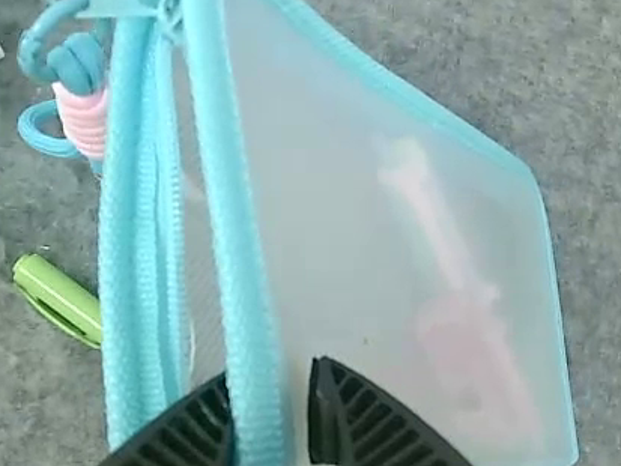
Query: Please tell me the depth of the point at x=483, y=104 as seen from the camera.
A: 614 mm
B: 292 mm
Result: B
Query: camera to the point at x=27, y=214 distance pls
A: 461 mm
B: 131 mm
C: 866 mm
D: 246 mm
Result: D
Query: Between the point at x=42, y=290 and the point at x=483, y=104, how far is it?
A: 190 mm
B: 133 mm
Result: A
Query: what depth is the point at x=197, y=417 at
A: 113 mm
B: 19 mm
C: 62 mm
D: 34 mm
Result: A
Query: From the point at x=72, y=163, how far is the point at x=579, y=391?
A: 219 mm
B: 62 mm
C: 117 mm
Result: A
